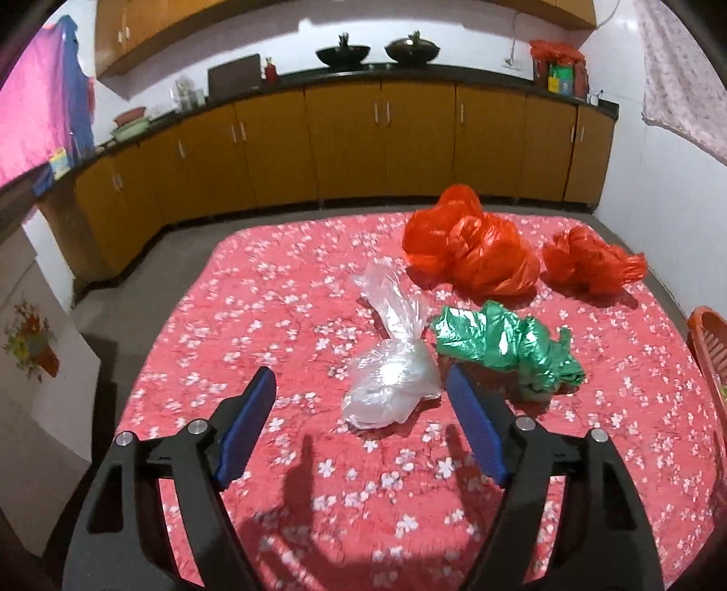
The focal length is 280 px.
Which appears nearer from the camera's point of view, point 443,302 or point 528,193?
point 443,302

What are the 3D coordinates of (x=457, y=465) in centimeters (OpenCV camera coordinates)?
(5.0, 9.0, 12.2)

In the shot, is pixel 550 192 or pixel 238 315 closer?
pixel 238 315

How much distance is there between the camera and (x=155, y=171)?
1.29 meters

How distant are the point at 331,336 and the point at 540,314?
6.68 inches

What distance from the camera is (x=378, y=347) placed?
6.20 inches

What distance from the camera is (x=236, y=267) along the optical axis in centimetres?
28.1

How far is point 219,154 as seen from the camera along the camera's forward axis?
128.1 cm

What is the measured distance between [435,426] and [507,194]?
166.8 centimetres

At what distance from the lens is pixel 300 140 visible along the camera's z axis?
49.93 inches

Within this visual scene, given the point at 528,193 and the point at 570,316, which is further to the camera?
the point at 528,193

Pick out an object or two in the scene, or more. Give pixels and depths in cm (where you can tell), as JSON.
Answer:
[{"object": "green bag", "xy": [505, 348], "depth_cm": 13.0}, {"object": "red floral table", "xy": [282, 318], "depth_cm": 21.7}, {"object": "clear plastic bag", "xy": [393, 382]}]

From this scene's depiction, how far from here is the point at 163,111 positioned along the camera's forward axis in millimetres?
1418

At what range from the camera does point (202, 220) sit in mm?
1629

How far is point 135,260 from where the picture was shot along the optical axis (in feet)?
4.46

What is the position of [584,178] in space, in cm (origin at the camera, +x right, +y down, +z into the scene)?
(143.3, -75.6, 126.1)

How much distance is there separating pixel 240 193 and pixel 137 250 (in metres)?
0.78

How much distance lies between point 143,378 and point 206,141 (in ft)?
5.15
